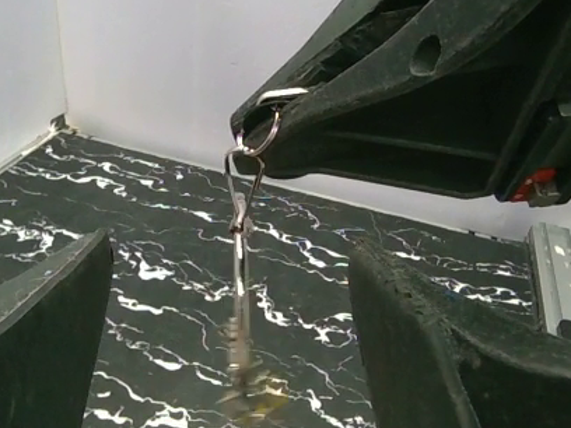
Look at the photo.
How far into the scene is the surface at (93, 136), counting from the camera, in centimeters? roughly 90.4 centimeters
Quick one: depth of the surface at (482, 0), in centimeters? roughly 11.0 centimeters
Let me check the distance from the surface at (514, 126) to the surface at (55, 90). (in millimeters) roughly 863 millimeters
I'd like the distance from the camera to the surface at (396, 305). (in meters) roughly 0.109 meters
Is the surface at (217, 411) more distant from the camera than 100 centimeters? no
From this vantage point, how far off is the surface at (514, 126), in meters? roughly 0.140 meters
